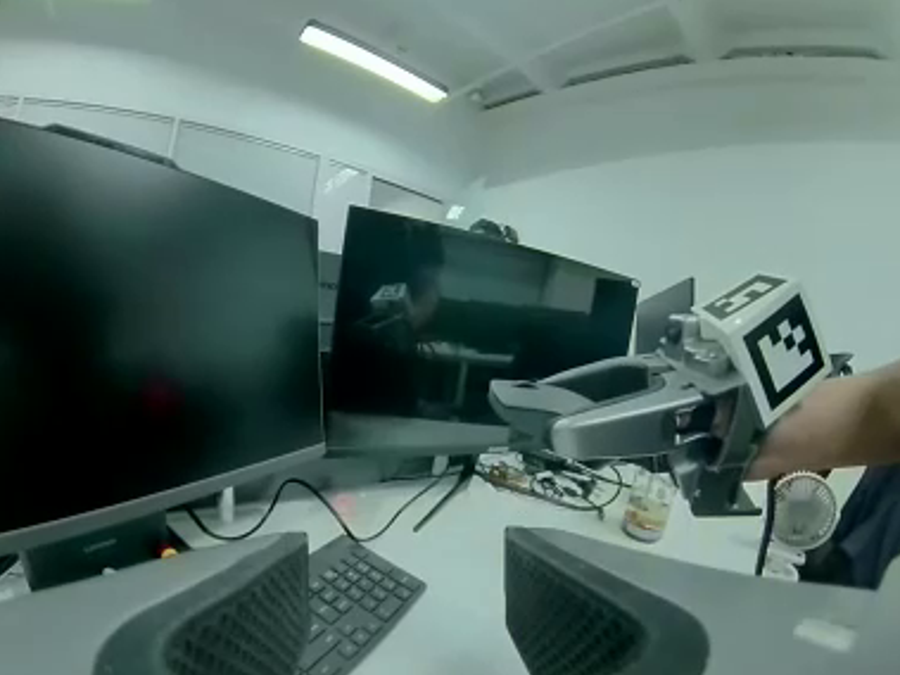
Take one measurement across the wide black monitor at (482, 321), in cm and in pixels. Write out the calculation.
Actual size ≈ 36.0 cm
Edge pixels: (465, 453), (494, 239)
Apparent size = √((494 - 465)² + (453 - 239)²) = 216 px
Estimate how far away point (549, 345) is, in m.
0.627
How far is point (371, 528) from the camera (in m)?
0.508
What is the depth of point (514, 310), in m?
0.587
